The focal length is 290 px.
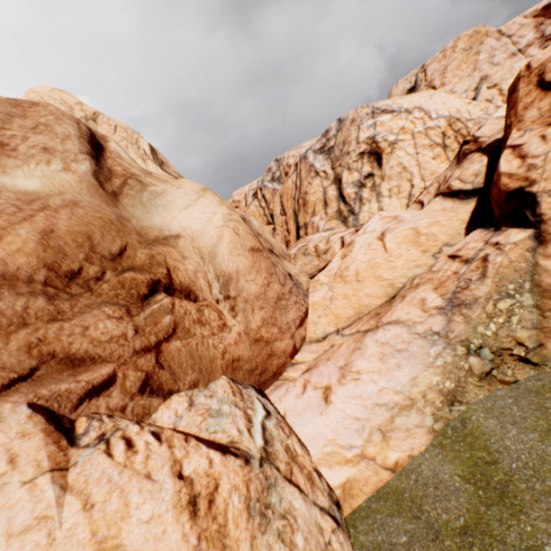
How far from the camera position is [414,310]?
28.6 feet

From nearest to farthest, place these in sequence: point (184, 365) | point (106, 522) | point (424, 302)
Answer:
point (106, 522), point (184, 365), point (424, 302)

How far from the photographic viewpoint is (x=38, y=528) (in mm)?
3611

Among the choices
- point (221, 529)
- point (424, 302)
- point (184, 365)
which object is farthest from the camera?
point (424, 302)

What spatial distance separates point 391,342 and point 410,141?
19458 millimetres

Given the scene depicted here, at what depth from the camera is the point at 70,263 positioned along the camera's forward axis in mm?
5970

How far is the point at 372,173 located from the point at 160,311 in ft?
72.6

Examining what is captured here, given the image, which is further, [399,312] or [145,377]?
[399,312]

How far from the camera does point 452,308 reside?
8.12m

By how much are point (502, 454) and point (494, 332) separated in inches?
119

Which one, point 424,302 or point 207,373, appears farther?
point 424,302

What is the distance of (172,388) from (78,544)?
11.3ft

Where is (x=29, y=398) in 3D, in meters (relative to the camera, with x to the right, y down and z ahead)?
(-4.34, 2.17, 5.05)

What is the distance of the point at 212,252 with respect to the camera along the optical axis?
8749 mm

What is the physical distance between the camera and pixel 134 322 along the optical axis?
252 inches

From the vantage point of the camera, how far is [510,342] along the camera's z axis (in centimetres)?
771

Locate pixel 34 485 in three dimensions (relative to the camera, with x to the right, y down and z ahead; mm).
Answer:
(-3340, 2917, 3964)

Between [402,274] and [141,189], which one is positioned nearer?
[141,189]

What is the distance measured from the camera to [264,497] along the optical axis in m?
5.13

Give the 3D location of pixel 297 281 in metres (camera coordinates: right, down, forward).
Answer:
(0.97, 0.27, 12.76)

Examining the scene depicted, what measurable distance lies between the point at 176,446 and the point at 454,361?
714cm

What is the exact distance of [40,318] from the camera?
5.34m

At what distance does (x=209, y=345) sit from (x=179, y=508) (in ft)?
12.2
